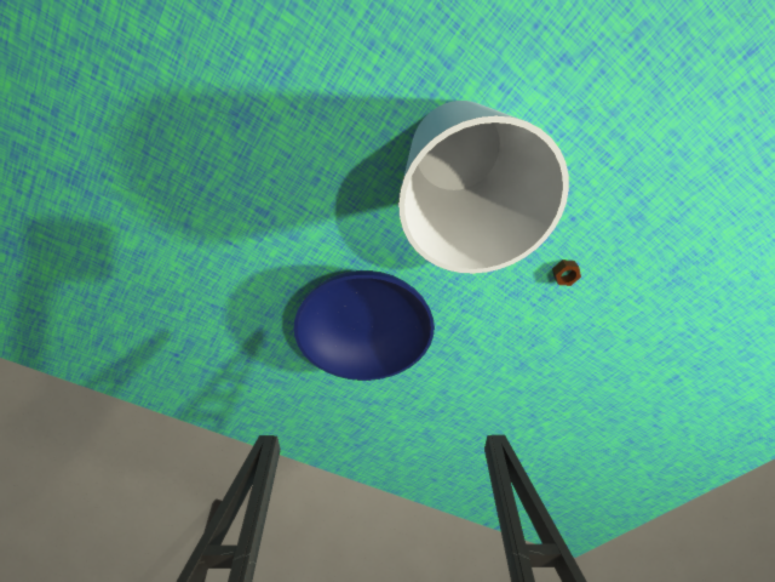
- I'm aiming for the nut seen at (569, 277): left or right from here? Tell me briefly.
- The nut seen at (569, 277) lies to the gripper's right.
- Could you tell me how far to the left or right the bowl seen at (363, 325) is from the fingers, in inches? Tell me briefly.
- Laterally, the bowl seen at (363, 325) lies away from the gripper tips by 0.7 inches left.
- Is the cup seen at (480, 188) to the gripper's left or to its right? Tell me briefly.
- To line up with the cup seen at (480, 188), the gripper must shift right.
